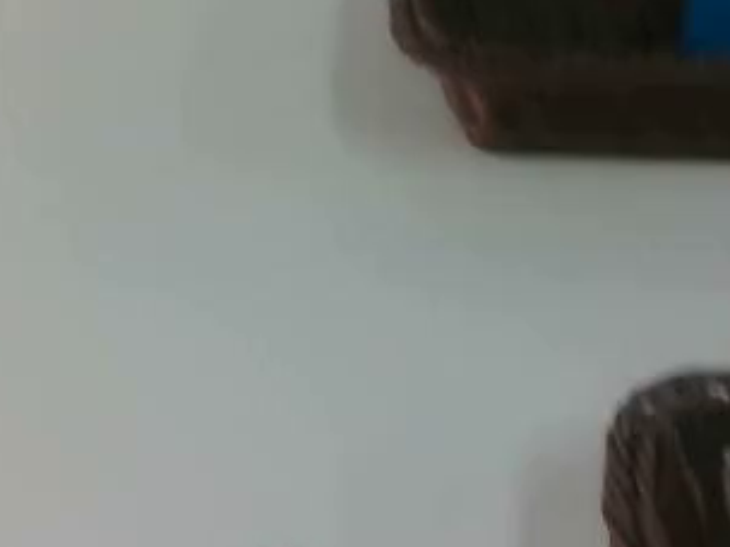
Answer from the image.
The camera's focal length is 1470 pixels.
### quick q: point (70, 39) under 130 cm from the cam?
Yes.

### What's the 3D distance point (663, 142) to point (70, 39)? Tell me briefly.
~29.3 cm

### Work out how far point (61, 495) is from point (176, 140). Answer in a sentence.
They're about 20.3 cm apart.

### How far off is point (246, 200) from whoever took this picture? Tell me briefly.
63.3 cm.

### Tell me how far it is between point (78, 214) and point (467, 46). Answer in a sentence.
It comes to 18.1 cm.

### Guess how far point (61, 495) is from the lens. Answer in a sentence.
It's 51.7 cm away.

